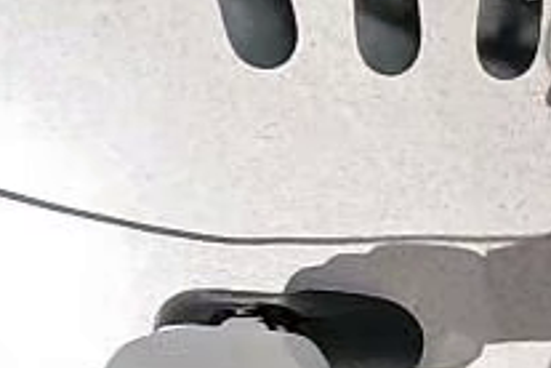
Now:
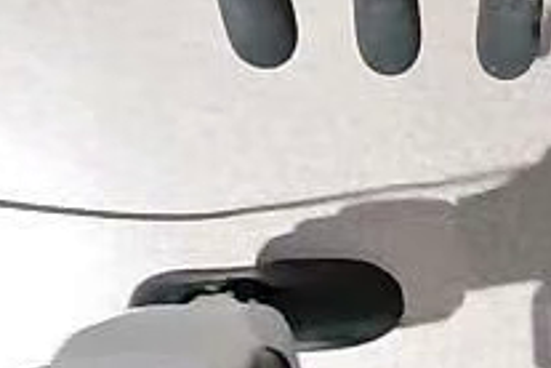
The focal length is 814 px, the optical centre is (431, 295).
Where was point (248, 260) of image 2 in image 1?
[277, 286]
